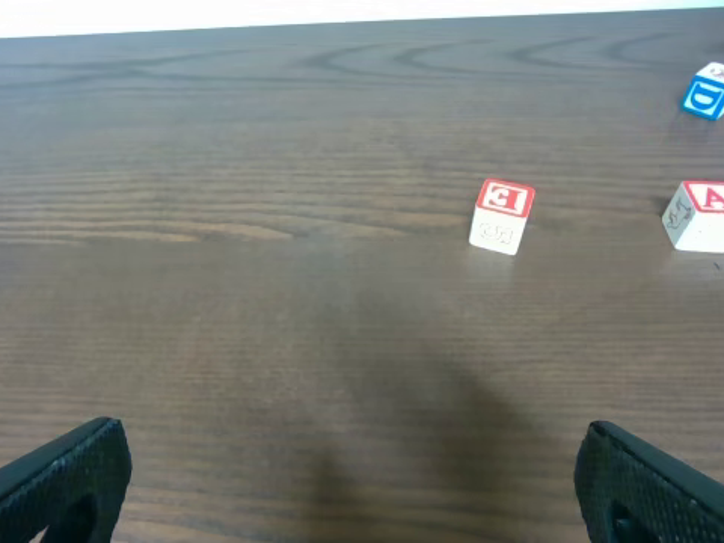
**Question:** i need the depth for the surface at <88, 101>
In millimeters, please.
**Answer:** 440

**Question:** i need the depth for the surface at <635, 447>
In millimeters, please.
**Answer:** 81

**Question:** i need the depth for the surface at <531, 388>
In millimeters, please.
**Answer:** 241

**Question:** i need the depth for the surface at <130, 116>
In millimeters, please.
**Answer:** 420

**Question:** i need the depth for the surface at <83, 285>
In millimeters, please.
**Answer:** 289

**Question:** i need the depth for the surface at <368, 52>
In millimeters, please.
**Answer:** 493

